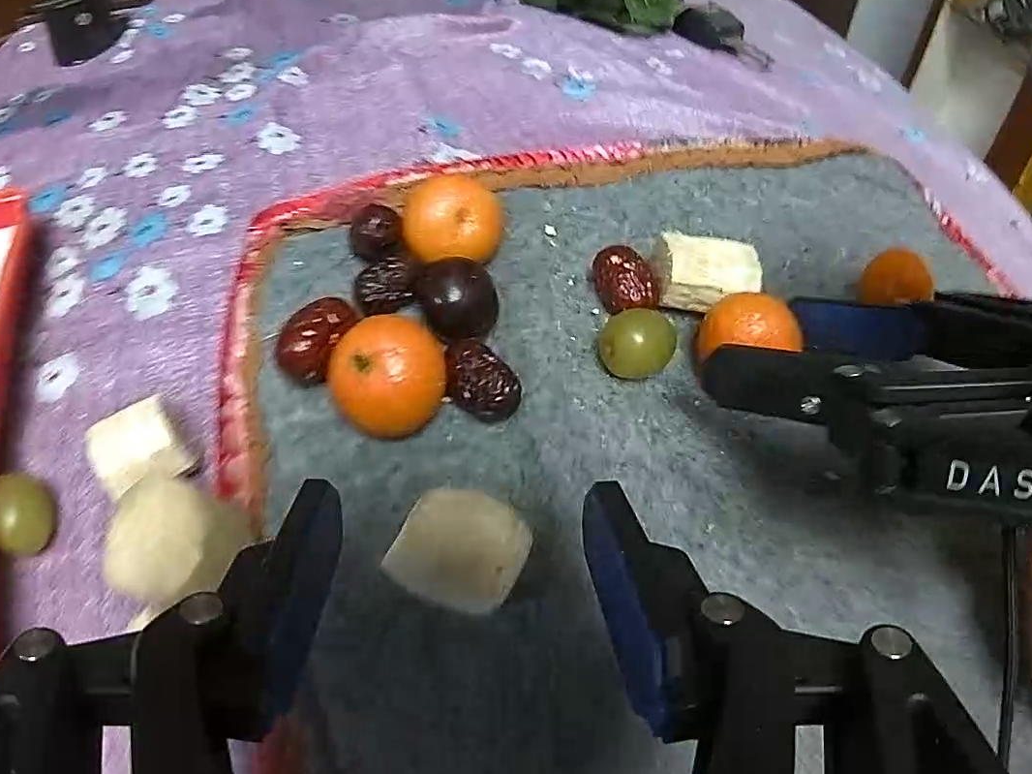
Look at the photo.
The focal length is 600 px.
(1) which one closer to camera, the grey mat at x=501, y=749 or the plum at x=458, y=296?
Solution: grey mat
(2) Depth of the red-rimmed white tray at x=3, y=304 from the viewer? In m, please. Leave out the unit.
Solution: 0.173
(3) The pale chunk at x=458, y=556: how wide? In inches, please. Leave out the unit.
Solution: 1.2
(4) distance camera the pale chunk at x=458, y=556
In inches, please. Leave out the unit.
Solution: 5.1
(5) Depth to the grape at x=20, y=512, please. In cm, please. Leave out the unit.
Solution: 13.7
